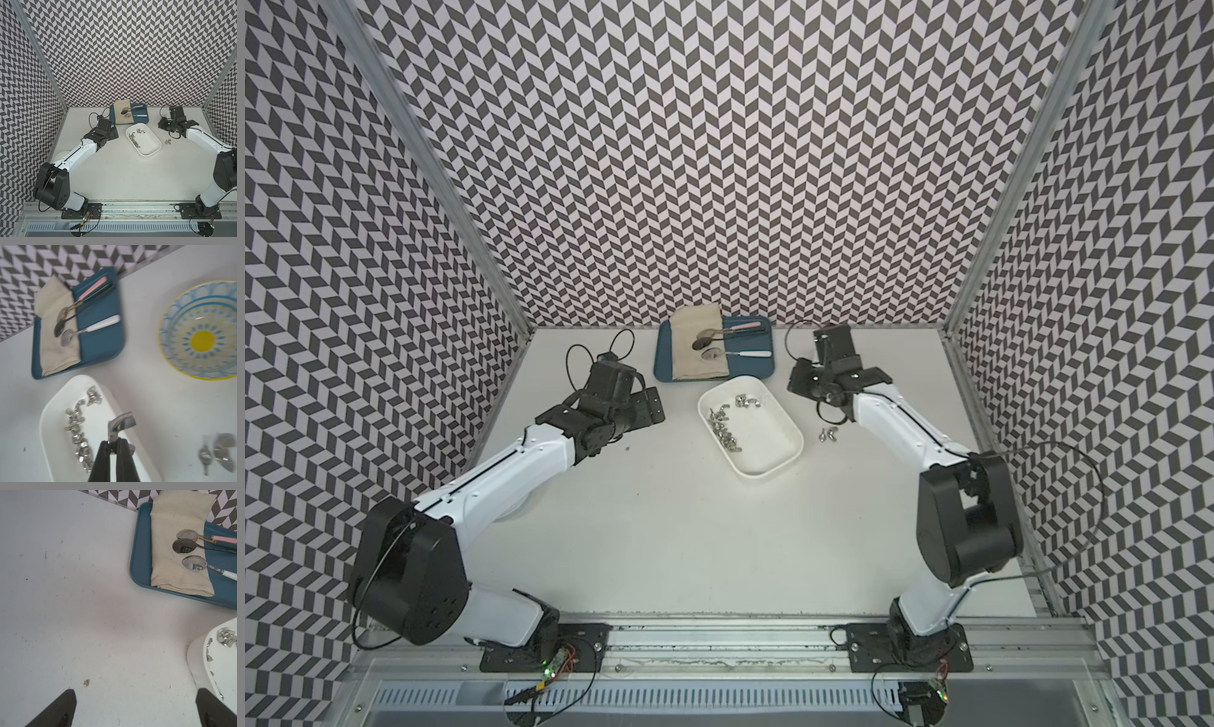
Q: Is the single wing nut near 121,425 further back in the scene than the patterned bowl near 217,329? Yes or no?
A: no
Q: As seen in the photo, which lies farther from the camera: the point at 50,326 or the point at 195,364?
A: the point at 50,326
Q: From the viewpoint of this shot, is the point at 170,342 under 0.3 meters away? Yes or no?
A: yes
